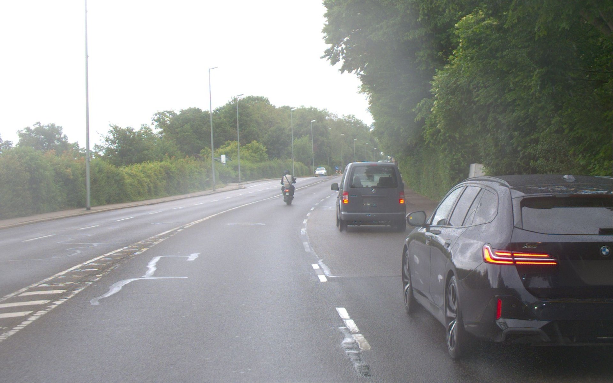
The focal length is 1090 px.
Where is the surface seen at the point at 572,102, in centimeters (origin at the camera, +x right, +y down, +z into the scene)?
(589, -186, 2401)

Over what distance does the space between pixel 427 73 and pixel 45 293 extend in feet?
114

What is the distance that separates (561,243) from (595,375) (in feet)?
3.01

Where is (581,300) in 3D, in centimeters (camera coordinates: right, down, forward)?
(191, 77, 755)

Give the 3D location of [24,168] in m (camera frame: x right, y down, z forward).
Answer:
(-11.25, -0.78, 43.92)

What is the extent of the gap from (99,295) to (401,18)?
33853 mm

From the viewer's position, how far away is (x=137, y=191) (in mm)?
65072

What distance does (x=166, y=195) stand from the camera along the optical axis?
2730 inches

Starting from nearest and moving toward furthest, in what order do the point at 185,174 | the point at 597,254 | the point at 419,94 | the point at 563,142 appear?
1. the point at 597,254
2. the point at 563,142
3. the point at 419,94
4. the point at 185,174

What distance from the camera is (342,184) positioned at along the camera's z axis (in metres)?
30.3

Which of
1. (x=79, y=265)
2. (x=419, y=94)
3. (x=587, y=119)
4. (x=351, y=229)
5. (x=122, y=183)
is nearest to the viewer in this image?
(x=79, y=265)

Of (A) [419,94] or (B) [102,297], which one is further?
(A) [419,94]

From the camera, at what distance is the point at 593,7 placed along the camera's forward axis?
57.6 ft

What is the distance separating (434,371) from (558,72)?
49.8 feet

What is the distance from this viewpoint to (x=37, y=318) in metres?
11.4

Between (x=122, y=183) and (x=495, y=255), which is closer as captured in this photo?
(x=495, y=255)

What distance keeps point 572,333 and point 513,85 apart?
19.6 meters

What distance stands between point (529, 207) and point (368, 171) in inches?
791

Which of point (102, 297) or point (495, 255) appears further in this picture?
point (102, 297)

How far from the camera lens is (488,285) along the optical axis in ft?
25.9

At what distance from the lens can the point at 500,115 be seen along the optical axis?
28.1m

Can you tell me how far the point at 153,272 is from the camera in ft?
53.4

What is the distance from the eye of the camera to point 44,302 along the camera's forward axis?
41.4 feet
